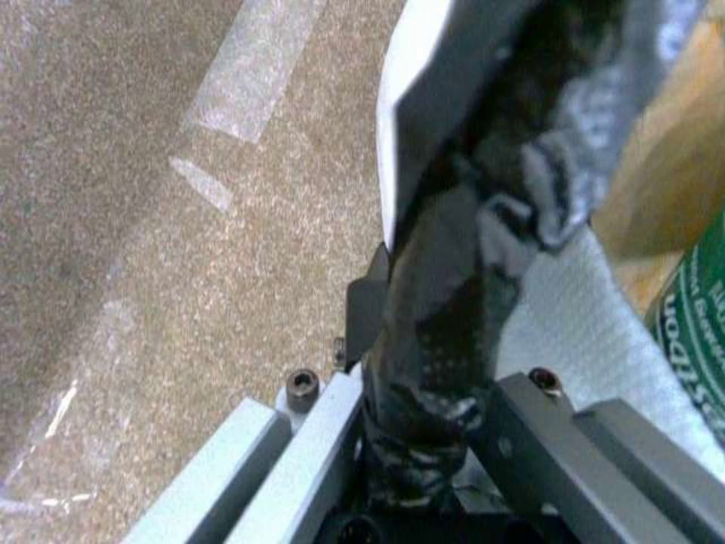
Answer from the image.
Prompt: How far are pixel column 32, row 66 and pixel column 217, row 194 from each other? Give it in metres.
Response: 0.125 metres

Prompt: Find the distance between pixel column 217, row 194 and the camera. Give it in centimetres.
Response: 27.1 centimetres

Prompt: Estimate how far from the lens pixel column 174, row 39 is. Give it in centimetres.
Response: 26.0 centimetres

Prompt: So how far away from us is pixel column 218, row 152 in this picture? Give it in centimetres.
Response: 27.0 centimetres

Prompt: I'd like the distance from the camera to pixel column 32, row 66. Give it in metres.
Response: 0.234 metres

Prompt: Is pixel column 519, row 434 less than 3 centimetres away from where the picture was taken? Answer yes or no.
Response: no

